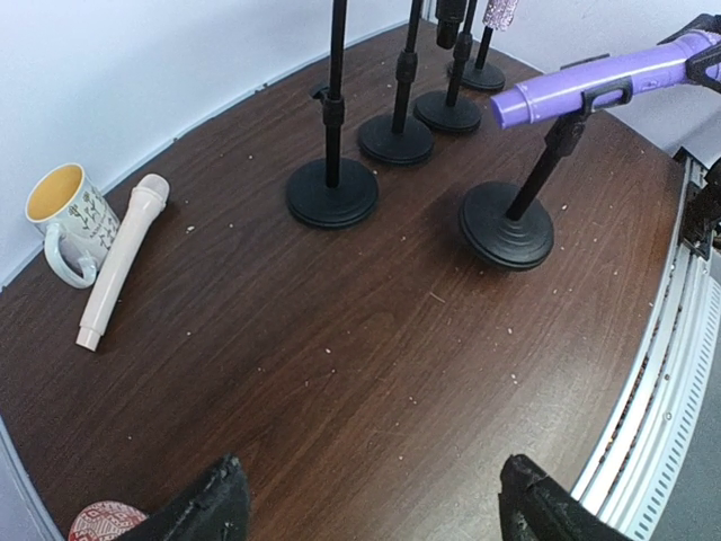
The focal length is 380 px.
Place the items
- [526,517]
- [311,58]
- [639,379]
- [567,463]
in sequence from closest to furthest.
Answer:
[526,517], [567,463], [639,379], [311,58]

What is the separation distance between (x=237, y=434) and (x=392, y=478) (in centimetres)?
15.1

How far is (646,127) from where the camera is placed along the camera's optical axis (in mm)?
643

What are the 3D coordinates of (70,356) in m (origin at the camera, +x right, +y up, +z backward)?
(-0.354, -0.088, -0.346)

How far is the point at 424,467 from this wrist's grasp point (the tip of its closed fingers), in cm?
26.1

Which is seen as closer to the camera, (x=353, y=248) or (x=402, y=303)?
(x=402, y=303)

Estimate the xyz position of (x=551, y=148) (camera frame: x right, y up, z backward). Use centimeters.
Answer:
(15.7, 11.6, -29.1)

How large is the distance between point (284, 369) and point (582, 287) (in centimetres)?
36.3

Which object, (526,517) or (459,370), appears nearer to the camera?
(526,517)

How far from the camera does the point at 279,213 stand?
454mm

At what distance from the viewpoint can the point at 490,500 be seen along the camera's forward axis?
305 mm

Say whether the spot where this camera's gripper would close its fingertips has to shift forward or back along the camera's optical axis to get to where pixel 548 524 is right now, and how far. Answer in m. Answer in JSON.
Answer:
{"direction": "back", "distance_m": 0.030}

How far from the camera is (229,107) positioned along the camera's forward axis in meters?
0.572

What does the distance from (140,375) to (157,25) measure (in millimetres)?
465

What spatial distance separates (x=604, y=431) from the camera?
33.7 cm

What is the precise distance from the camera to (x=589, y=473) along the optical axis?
315mm

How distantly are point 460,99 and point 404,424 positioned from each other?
0.501m

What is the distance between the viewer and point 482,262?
43.3 centimetres

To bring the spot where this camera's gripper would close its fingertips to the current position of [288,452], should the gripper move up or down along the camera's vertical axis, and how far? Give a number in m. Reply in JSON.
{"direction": "down", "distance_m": 0.105}

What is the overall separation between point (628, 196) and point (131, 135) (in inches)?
31.24

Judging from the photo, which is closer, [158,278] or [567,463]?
[567,463]

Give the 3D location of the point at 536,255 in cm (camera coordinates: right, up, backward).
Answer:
(18.2, 2.9, -38.8)

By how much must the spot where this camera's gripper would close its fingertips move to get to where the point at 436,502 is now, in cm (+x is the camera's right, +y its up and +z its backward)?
(5.9, -14.8, -21.2)

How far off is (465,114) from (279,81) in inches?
13.06

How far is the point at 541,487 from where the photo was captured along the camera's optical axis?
7.2cm

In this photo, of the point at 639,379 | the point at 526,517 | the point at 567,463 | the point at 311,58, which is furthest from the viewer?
the point at 311,58

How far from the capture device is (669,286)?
43.7 cm
